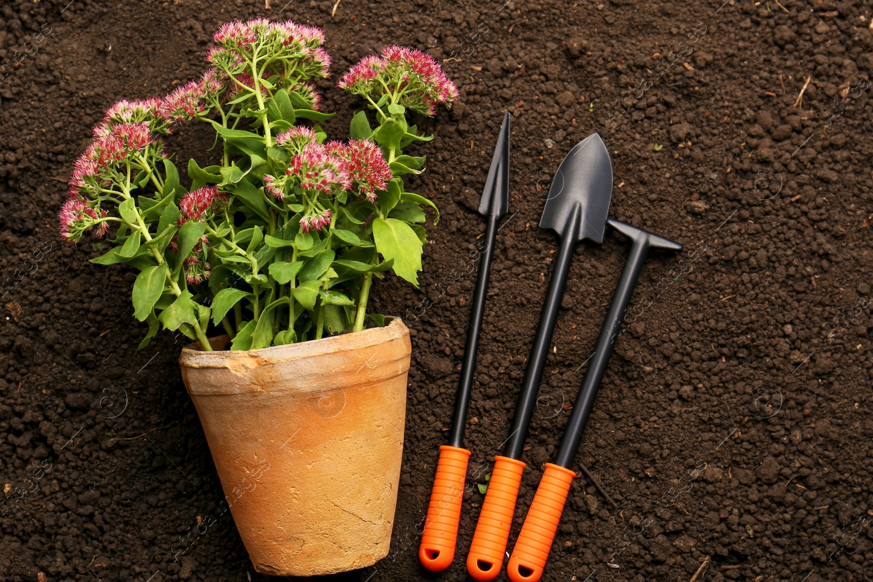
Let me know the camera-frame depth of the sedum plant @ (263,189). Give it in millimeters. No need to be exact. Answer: 514
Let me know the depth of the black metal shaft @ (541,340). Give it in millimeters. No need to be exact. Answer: 587
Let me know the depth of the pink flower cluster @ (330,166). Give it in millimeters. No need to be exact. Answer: 486
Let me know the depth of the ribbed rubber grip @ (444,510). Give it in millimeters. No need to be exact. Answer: 567
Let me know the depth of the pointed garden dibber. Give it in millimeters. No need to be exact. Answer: 576
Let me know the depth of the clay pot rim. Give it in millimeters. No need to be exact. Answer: 500
